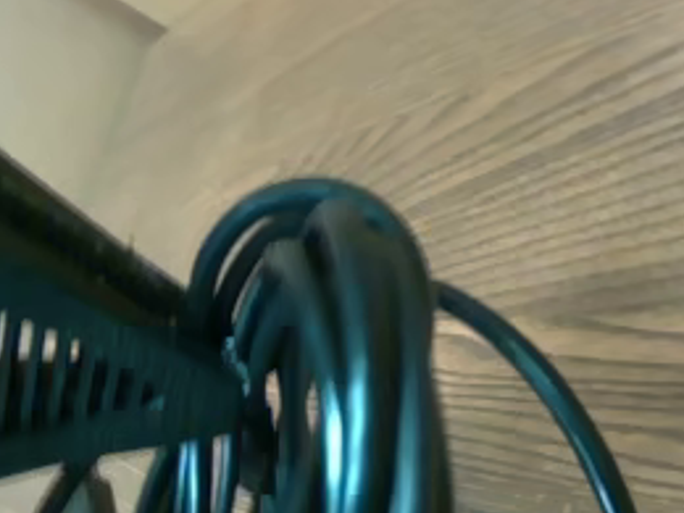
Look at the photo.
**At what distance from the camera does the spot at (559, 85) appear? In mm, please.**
about 366 millimetres

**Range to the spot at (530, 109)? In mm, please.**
about 377 millimetres

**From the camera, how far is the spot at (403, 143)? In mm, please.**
about 452 millimetres

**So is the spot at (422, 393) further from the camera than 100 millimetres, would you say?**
no

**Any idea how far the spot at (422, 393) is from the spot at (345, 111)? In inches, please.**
about 17.8 inches

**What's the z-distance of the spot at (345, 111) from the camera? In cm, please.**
about 52.5 centimetres

